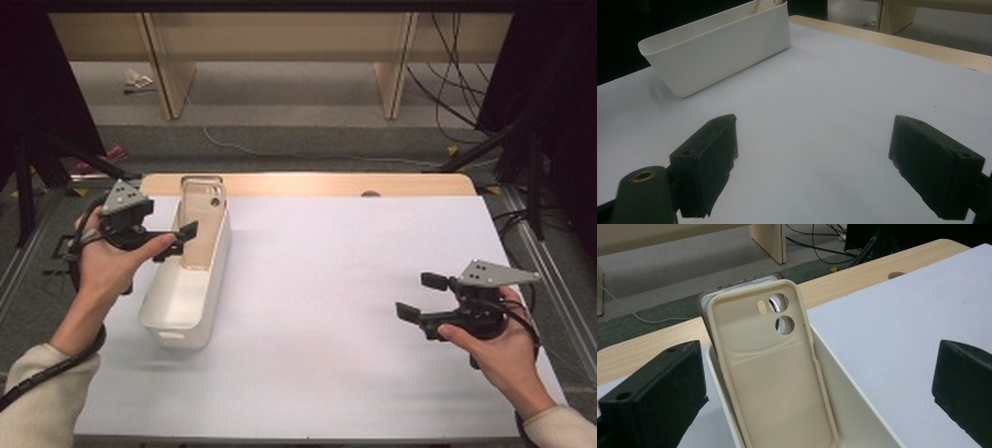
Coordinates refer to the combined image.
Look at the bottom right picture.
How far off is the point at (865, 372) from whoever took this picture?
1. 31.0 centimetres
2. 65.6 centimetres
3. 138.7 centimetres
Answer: 1
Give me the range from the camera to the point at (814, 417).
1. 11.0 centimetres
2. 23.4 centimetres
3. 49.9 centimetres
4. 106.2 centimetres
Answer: 2
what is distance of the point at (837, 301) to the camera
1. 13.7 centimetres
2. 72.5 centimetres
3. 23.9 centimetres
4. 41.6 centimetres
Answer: 4
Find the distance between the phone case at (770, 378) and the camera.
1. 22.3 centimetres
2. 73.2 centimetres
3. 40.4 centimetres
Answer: 1
